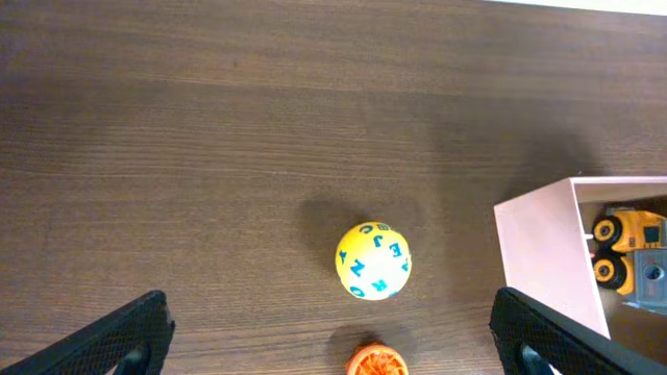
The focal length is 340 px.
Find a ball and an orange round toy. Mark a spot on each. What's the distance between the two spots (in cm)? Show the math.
Ball: pixel (373, 264), depth ≈ 27.0 cm
Orange round toy: pixel (376, 359), depth ≈ 28.9 cm
Difference across the image ≈ 8.7 cm
Depth difference = 28.9 − 27.0 = 1.9 cm
Total distance = √(difference across the image² + depth difference²) = √(8.7² + 1.9²) = 8.9 cm
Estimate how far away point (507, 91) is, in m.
0.416
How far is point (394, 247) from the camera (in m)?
0.277
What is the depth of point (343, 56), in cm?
39.9
